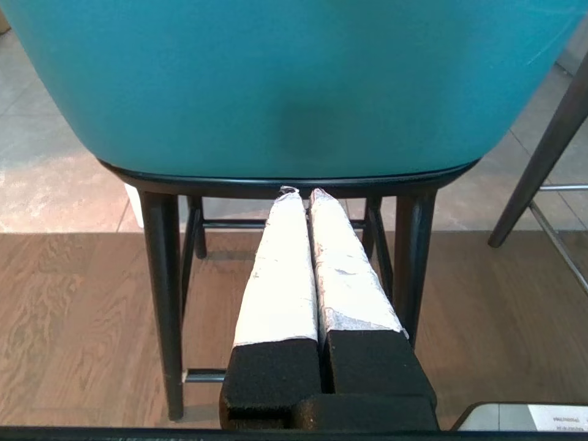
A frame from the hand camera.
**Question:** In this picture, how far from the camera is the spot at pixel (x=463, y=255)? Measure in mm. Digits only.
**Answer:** 1011

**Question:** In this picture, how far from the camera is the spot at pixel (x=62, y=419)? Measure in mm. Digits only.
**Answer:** 690

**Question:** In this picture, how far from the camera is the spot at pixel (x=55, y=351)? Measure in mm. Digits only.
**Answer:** 778

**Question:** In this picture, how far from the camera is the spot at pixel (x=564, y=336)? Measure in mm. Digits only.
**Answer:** 857

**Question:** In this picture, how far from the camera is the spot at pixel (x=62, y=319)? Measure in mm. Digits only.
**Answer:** 830

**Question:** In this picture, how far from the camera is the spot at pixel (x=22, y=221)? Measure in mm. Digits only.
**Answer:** 1037

